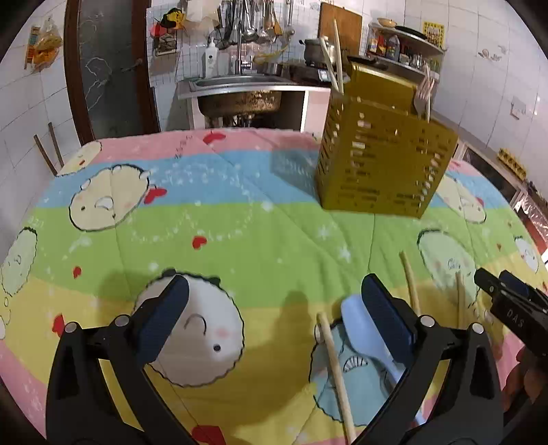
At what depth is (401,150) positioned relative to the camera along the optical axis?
18.4 centimetres

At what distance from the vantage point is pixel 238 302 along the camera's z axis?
0.512 ft

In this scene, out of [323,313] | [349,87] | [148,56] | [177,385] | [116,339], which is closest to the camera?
[116,339]

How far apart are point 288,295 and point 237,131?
30.3 cm

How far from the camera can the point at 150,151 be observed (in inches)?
12.26

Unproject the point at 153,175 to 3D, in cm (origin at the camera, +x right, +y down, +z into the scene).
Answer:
(-17.1, -6.1, 26.4)

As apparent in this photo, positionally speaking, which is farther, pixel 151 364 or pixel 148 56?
pixel 148 56

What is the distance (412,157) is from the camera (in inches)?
7.37

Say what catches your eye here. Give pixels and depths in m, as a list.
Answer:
- blue spoon (359, 322): 0.138 m

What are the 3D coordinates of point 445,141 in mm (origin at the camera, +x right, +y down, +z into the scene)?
(192, -85, 168)

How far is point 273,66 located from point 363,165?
136.1 cm

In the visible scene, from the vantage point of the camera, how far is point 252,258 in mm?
186

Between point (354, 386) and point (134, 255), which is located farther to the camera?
point (134, 255)

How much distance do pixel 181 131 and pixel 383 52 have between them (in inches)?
78.09

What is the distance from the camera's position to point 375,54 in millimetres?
1313

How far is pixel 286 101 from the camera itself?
1088 mm

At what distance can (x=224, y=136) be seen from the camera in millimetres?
344

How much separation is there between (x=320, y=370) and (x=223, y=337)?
0.243 feet
